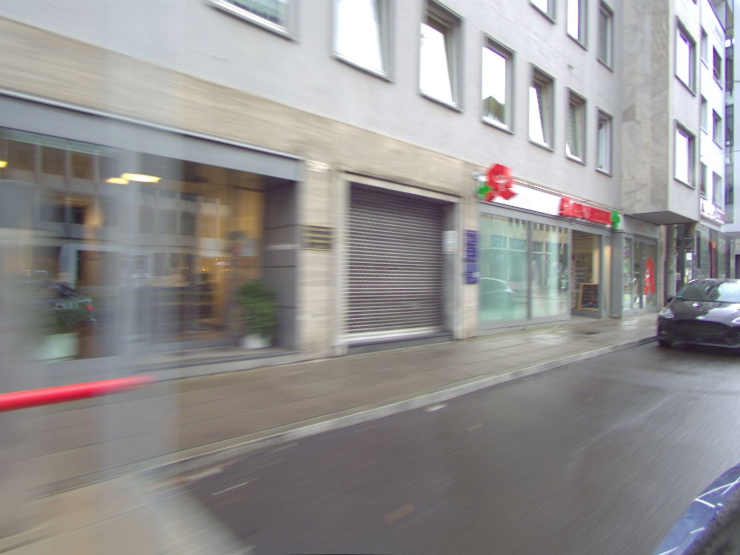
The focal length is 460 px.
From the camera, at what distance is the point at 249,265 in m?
7.89

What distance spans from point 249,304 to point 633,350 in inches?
292

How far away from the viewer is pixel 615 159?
15466 millimetres

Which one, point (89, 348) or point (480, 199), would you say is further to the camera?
point (480, 199)

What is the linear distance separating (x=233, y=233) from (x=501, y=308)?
6.70 metres

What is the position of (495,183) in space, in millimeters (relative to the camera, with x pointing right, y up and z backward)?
(2549, 1853, -9544)

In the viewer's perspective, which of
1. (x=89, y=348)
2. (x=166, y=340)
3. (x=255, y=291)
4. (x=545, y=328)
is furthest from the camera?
(x=545, y=328)

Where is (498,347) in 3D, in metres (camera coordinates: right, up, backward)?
(2.30, -1.21, -8.43)

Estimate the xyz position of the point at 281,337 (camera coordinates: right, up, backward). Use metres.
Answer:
(-1.38, -0.90, -7.07)

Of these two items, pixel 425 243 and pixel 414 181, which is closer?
pixel 414 181

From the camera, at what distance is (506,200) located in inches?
420

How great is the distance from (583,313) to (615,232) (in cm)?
276

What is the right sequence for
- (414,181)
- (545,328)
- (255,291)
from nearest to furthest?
(255,291)
(414,181)
(545,328)

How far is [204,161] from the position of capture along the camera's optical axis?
5649 millimetres

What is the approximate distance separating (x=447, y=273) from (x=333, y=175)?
11.7ft

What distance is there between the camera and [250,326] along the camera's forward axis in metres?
6.77

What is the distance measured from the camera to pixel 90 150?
188 inches

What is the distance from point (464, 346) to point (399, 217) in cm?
261

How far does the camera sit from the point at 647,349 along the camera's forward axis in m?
9.47

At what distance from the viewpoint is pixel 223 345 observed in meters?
6.85

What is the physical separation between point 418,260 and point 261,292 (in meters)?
4.37

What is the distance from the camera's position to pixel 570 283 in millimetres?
15662

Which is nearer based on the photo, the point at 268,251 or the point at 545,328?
the point at 268,251
